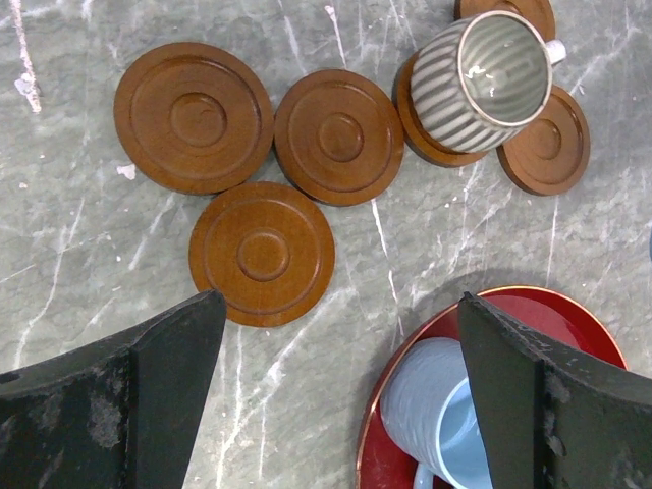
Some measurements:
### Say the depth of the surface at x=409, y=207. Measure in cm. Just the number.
38.0

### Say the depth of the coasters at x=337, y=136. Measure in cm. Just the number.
35.7

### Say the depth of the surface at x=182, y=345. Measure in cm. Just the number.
11.7

